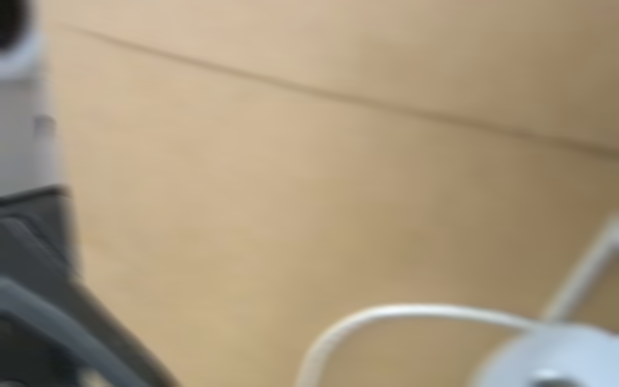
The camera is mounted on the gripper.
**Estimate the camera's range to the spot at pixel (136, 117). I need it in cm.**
9.6 cm

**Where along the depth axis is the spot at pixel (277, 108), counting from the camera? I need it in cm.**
8.1 cm

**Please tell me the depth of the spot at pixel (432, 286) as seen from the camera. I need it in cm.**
8.0 cm

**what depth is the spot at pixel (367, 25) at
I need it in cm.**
7.1 cm

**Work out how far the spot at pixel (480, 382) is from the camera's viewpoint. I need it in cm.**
8.1 cm

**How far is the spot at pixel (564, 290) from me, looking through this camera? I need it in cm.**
7.1 cm

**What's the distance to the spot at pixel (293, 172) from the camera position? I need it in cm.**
8.4 cm

